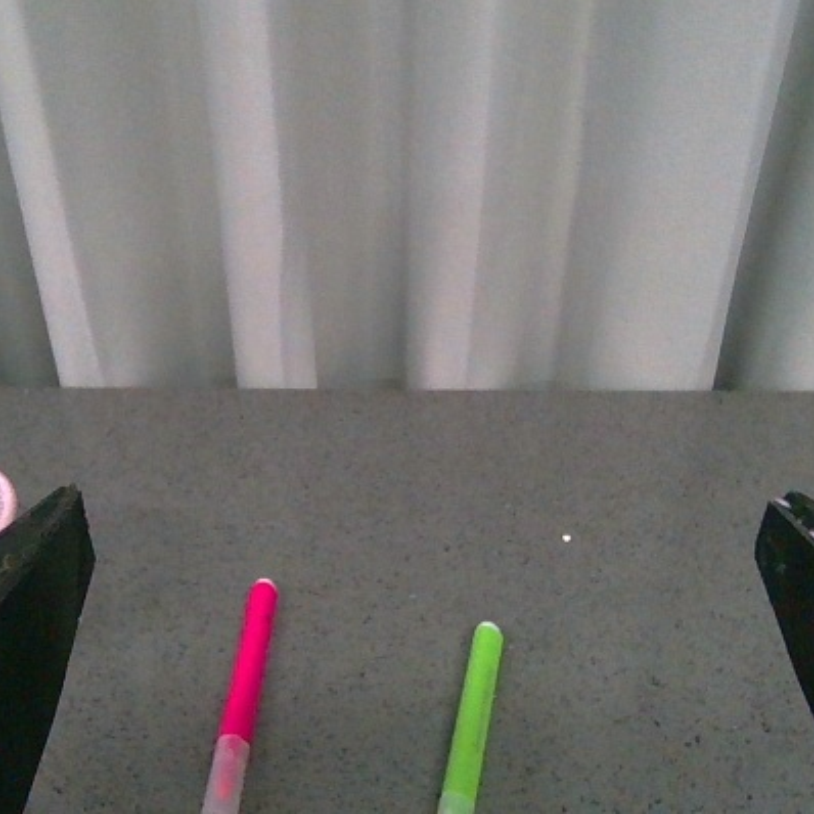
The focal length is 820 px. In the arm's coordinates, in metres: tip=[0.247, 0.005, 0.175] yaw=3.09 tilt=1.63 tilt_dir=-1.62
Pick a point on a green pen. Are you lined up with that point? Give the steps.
Green pen: pixel (471, 714)
Spot straight below the gripper: below the image
Error right in the image ≈ 0.043 m
Error up in the image ≈ 0.182 m
Image right, in the arm's axes = (cos(yaw), sin(yaw)) = (cos(3.09), sin(3.09)) = (-0.999, 0.052)
Image up, in the arm's axes = (-sin(yaw), cos(yaw)) = (-0.052, -0.999)
Move = error right × image right + error up × image up = 0.043 × (-0.999, 0.052) + 0.182 × (-0.052, -0.999) = (-0.052, -0.180) m
Goal = tip + move = (0.247, 0.005) + (-0.052, -0.180) = (0.195, -0.175) m
Length of the move = √((-0.052)² + (-0.180)²) = 0.187 m
Lined up (within 0.02 m)? 0.187 ≥ 0.02, so no
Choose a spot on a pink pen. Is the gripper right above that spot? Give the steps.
Pink pen: pixel (244, 671)
Spot straight below the gripper: below the image
Error right in the image ≈ -0.068 m
Error up in the image ≈ 0.205 m
Image right, in the arm's axes = (cos(yaw), sin(yaw)) = (cos(3.09), sin(3.09)) = (-0.999, 0.052)
Image up, in the arm's axes = (-sin(yaw), cos(yaw)) = (-0.052, -0.999)
Move = error right × image right + error up × image up = -0.068 × (-0.999, 0.052) + 0.205 × (-0.052, -0.999) = (0.057, -0.208) m
Goal = tip + move = (0.247, 0.005) + (0.057, -0.208) = (0.304, -0.203) m
Length of the move = √(0.057² + (-0.208)²) = 0.216 m
Lined up (within 0.02 m)? 0.216 ≥ 0.02, so no
